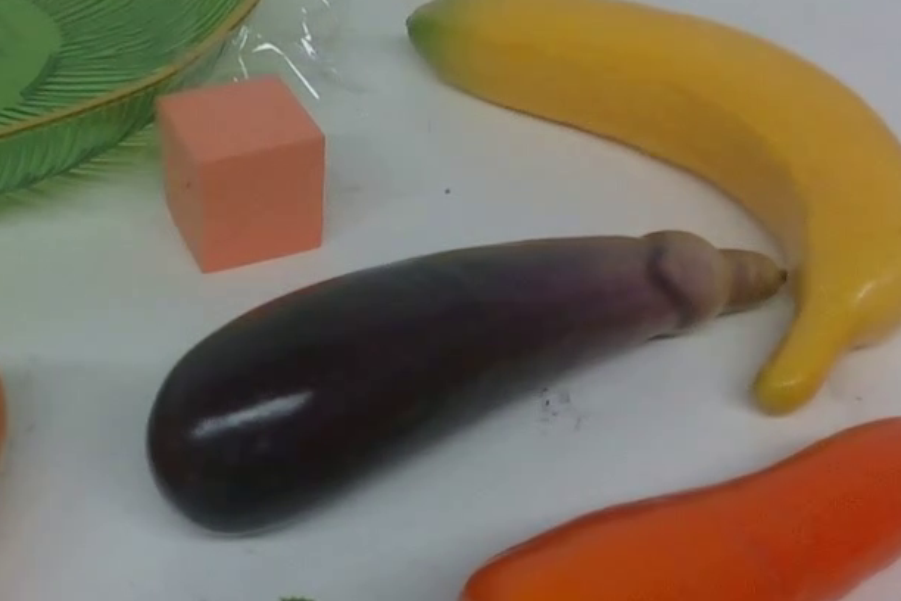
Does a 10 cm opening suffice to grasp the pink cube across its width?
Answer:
Yes.
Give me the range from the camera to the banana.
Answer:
36.8 cm.
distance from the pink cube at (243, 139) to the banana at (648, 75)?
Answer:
11.8 cm.
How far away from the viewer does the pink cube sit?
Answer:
33.5 cm.
